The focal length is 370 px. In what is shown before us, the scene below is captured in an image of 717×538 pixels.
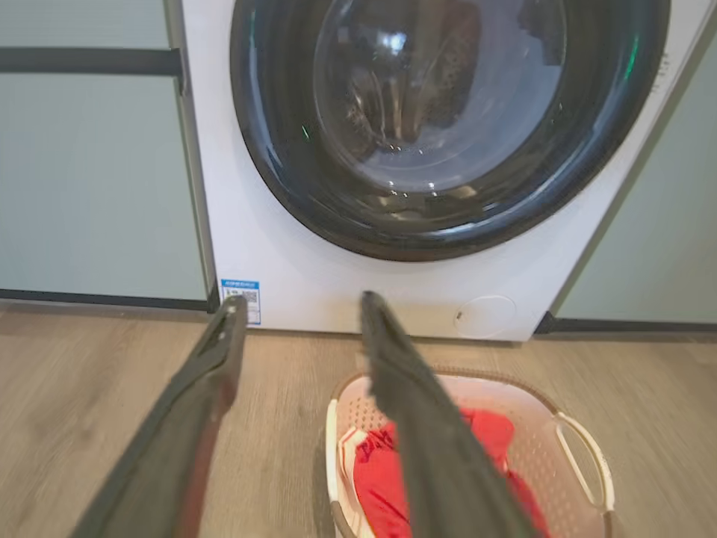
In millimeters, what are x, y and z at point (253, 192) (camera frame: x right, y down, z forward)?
(-152, -112, 517)

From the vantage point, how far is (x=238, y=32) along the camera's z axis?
0.371 meters

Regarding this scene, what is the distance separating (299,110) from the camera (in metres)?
0.459

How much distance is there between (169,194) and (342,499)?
46.5 cm

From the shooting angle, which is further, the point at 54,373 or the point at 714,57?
the point at 54,373

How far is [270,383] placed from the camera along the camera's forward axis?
64.3cm

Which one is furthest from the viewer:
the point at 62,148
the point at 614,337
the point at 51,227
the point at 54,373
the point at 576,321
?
the point at 614,337

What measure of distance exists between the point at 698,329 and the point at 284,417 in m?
0.883

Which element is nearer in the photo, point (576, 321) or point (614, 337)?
point (576, 321)

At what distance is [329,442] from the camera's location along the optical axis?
401mm

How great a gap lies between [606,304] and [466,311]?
10.83 inches

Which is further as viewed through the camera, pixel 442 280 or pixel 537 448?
pixel 442 280

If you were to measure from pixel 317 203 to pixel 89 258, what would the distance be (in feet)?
1.383

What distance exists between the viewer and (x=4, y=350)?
61.2 centimetres

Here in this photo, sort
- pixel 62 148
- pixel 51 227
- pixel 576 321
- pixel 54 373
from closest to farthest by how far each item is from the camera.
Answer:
1. pixel 62 148
2. pixel 51 227
3. pixel 54 373
4. pixel 576 321

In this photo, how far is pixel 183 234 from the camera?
1.858ft

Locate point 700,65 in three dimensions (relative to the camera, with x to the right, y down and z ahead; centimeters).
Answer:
(43.5, -25.9, 48.5)

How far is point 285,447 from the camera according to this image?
555 millimetres

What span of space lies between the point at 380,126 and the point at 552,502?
522 mm

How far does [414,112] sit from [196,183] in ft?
1.066

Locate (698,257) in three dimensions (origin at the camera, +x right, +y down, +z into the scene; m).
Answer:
(0.598, -0.021, 0.694)

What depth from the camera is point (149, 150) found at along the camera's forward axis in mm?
474

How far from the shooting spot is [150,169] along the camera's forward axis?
0.492m
